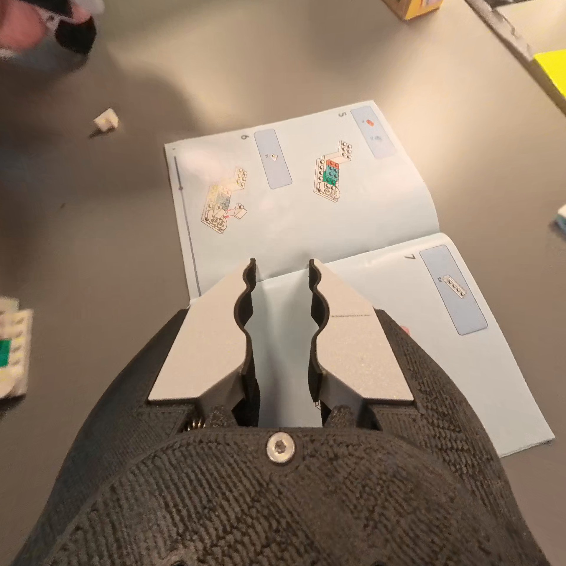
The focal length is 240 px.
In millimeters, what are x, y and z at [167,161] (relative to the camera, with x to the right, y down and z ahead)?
(-88, -92, 180)

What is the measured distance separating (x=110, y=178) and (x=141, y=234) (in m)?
0.06

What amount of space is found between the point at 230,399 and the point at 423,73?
0.958ft

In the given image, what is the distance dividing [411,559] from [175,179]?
208mm

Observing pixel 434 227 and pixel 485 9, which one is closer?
pixel 434 227

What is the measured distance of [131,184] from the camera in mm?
174

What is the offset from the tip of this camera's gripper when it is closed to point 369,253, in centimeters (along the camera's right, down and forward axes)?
(5.8, -0.6, 0.4)

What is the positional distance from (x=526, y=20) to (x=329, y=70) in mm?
206

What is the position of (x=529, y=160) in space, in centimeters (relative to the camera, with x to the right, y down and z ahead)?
(18.7, -9.3, 18.0)

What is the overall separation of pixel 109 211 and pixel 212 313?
135 millimetres

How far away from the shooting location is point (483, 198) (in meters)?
0.17

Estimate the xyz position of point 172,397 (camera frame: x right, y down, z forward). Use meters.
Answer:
(-0.030, 0.031, 0.064)

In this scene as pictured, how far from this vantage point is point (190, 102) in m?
0.20

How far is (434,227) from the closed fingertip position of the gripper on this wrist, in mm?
108

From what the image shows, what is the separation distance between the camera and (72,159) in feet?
0.59

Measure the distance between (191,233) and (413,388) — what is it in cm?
15.2

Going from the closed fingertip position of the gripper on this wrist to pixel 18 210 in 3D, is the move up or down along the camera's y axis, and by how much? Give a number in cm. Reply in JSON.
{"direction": "up", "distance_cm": 3.8}

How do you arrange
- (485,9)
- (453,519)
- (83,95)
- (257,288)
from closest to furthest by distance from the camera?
1. (453,519)
2. (257,288)
3. (83,95)
4. (485,9)

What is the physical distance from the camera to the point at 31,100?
0.651 feet

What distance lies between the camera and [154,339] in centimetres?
8.2

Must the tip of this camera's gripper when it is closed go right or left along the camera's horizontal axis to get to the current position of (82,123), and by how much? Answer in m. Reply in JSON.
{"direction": "left", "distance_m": 0.161}

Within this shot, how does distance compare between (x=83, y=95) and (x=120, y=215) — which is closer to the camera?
(x=120, y=215)

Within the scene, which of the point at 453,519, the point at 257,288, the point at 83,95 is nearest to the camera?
the point at 453,519

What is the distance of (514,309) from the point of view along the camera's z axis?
147 millimetres

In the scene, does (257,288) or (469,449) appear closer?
(469,449)

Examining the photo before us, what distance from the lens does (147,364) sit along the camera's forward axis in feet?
0.24

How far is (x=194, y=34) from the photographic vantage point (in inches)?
8.76
